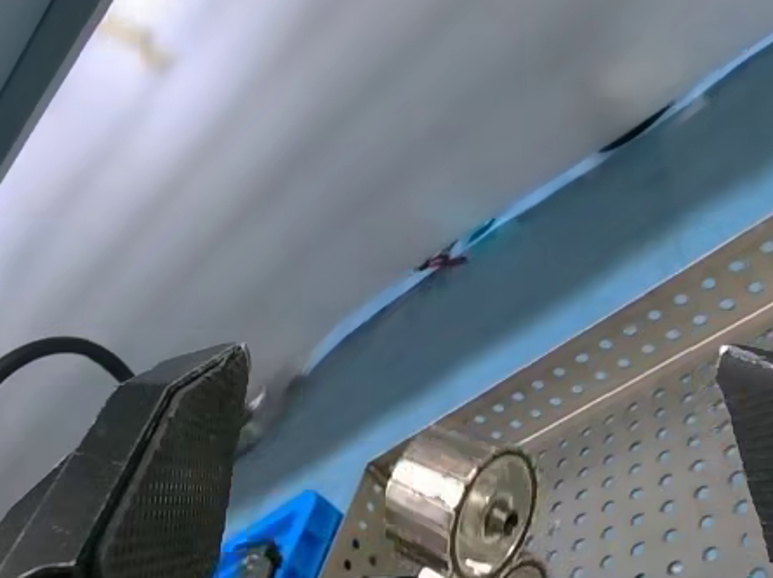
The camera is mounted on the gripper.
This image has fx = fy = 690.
[request] More than 2.1 inches wide: is that true of the shiny silver cylindrical roller at pixel (461,497)?
[reply] Nope.
